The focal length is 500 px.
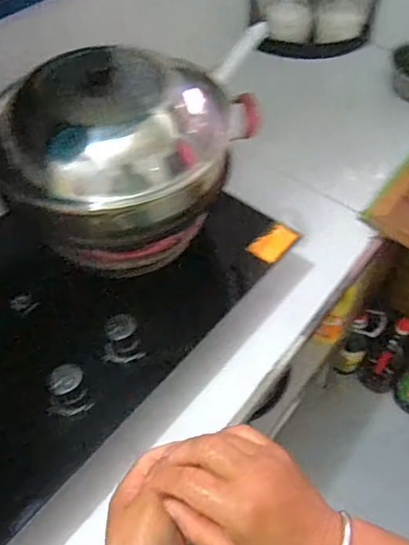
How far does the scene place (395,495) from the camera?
66.56 inches

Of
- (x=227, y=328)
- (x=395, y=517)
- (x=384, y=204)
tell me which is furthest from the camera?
(x=395, y=517)

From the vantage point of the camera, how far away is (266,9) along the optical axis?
1310 mm

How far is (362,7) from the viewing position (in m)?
1.319

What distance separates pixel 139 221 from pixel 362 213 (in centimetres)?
51.0

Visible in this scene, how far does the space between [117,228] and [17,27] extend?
0.677 metres

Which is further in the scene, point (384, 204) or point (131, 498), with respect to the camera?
point (384, 204)

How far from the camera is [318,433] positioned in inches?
67.37

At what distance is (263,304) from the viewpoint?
2.613ft

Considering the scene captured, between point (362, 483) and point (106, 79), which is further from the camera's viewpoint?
point (362, 483)

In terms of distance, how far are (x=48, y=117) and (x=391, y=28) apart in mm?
1109

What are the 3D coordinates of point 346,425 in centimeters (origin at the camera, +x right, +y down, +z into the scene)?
(49.6, 53.7, 169.4)

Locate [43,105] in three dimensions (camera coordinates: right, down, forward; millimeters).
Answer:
(-198, -206, 646)

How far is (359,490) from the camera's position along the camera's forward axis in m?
1.715

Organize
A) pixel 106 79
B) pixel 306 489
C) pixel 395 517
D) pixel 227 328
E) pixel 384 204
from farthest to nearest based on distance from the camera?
pixel 395 517 → pixel 384 204 → pixel 227 328 → pixel 106 79 → pixel 306 489

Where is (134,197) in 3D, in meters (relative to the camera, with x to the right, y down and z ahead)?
(-0.090, -0.096, 0.661)

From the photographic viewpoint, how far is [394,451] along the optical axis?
1676 millimetres

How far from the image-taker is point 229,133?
65.9 centimetres

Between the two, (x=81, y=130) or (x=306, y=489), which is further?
(x=81, y=130)

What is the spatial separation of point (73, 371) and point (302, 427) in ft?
4.139

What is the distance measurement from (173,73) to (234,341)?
1.275 ft

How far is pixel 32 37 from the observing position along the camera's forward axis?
1122 millimetres

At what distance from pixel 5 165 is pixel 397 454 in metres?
1.589
